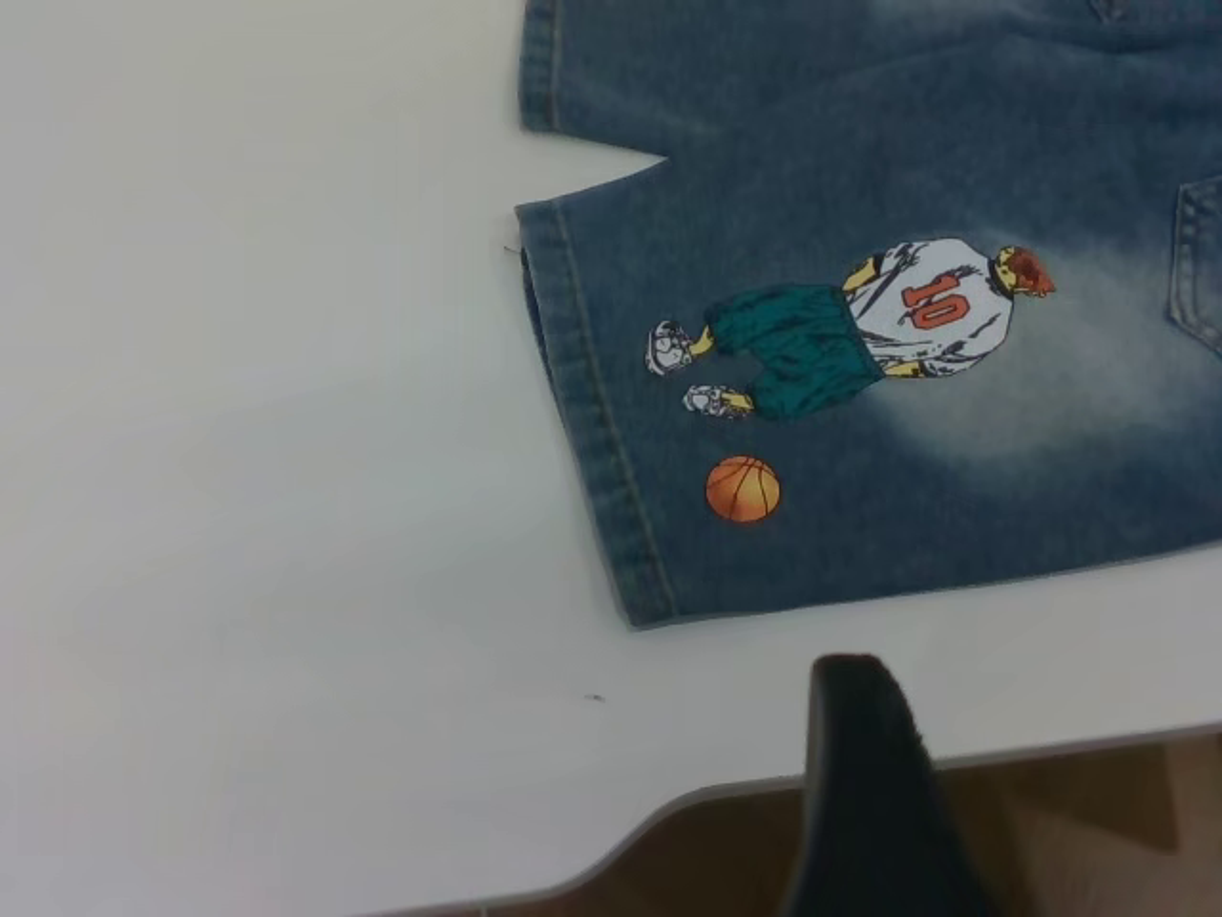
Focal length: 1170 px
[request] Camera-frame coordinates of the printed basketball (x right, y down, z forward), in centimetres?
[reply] (4.2, 0.6, 42.7)
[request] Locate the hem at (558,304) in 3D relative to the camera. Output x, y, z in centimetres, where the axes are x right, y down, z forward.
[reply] (-2.7, -6.8, 47.5)
